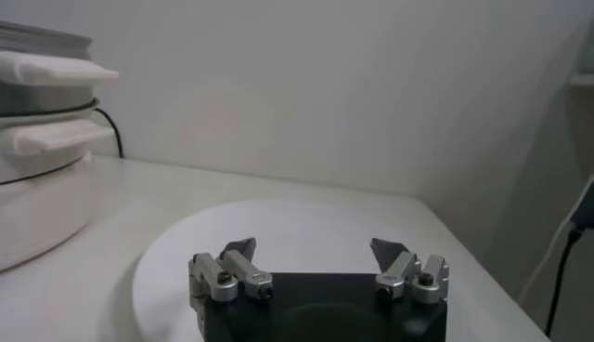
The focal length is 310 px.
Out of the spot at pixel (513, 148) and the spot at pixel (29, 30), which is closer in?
the spot at pixel (29, 30)
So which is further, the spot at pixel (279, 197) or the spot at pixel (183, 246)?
the spot at pixel (279, 197)
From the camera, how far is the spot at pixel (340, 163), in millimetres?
628 millimetres
